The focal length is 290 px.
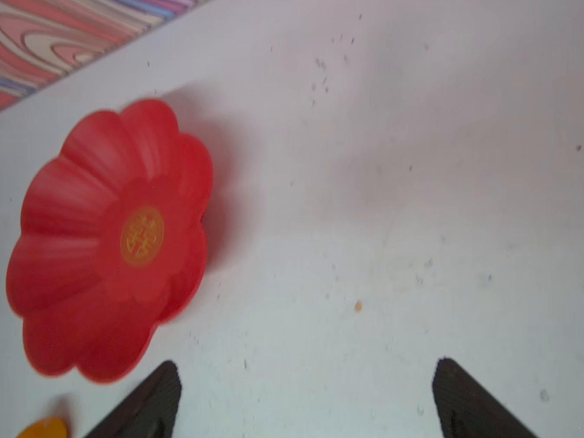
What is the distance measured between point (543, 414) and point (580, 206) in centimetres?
13.4

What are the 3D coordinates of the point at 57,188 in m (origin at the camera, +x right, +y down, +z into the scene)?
(-0.269, -0.034, 0.347)

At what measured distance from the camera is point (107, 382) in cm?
24.9

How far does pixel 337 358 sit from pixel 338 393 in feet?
0.077

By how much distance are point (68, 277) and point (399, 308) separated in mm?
353

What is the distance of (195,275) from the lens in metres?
0.250

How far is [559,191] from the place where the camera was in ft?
0.672

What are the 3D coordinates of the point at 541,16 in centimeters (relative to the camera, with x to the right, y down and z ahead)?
(21.2, -16.1, 23.3)

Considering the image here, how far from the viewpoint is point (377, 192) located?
0.830 ft

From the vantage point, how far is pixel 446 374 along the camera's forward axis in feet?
0.284

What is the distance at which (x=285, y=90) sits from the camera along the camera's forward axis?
310 millimetres

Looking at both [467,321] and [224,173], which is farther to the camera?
[224,173]

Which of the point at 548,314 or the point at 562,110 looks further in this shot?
the point at 562,110

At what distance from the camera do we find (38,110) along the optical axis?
1.534 ft

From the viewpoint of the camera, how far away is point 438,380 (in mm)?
93

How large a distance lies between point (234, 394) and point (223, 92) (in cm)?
29.4

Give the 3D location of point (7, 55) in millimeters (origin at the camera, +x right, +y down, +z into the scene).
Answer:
(-437, -238, 461)

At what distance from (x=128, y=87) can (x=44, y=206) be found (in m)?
0.176

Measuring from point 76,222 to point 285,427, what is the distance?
314mm

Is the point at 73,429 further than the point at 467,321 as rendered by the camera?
Yes

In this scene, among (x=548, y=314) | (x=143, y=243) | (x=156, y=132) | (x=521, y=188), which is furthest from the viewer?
(x=143, y=243)

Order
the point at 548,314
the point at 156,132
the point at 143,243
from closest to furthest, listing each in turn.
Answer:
the point at 548,314 → the point at 156,132 → the point at 143,243

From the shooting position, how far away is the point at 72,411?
0.322 meters
